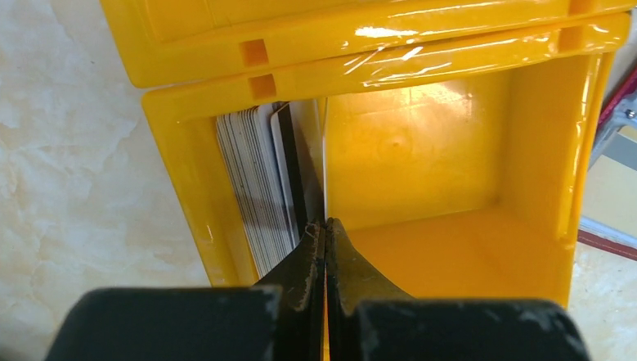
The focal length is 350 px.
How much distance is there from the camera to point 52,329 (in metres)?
0.237

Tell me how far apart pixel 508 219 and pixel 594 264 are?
0.355 feet

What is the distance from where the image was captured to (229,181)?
0.469 ft

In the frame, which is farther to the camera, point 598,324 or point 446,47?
point 598,324

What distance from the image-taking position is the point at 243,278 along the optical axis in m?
0.156

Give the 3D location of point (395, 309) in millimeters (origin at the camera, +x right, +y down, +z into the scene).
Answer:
(7, 12, 32)

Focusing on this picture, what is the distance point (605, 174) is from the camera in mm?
197

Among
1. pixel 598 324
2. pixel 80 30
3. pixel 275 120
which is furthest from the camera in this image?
pixel 598 324

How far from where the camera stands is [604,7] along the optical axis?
9.3 cm

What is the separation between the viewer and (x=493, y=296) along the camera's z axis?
0.160 m

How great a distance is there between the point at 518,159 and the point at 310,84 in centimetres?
13.9

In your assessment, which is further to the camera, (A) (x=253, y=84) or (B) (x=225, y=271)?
(B) (x=225, y=271)

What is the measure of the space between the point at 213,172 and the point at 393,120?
0.321 ft

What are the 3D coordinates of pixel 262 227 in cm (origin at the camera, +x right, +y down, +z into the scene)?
(-2.4, 2.1, 15.6)

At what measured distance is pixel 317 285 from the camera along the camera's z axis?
0.083 meters

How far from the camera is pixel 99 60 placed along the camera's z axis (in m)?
0.165

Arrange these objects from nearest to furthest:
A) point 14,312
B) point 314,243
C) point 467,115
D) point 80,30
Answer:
point 314,243 → point 80,30 → point 467,115 → point 14,312

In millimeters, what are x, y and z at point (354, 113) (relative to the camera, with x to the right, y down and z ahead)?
(18, -34, 179)

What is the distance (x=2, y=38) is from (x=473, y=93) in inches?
8.69

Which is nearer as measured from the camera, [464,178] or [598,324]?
[464,178]

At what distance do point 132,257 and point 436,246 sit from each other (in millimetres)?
179

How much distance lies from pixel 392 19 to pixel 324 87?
25 mm

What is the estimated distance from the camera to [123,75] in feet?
0.551
